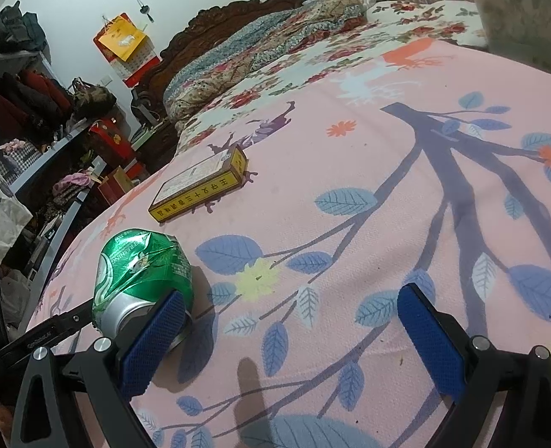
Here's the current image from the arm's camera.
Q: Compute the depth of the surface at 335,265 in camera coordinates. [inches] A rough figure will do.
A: 6 in
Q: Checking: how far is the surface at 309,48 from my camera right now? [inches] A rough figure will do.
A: 43 in
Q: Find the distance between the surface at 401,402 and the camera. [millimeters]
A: 80 mm
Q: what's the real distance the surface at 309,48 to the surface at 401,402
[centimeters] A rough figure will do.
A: 139 cm
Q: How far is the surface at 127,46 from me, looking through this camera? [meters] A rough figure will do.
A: 1.52 m
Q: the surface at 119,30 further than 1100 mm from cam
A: Yes
